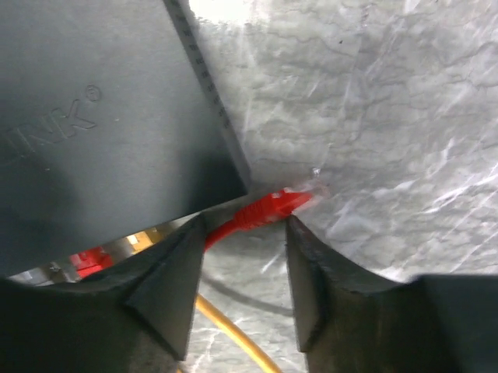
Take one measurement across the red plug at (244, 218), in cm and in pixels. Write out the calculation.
Real size ≈ 5.5 cm
Opposite edges: (208, 234), (309, 192)
Size in pixels = sqrt((309 - 208)^2 + (234 - 192)^2) = 109 px
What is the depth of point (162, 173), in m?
0.11
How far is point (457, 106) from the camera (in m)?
0.13
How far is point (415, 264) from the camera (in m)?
0.16
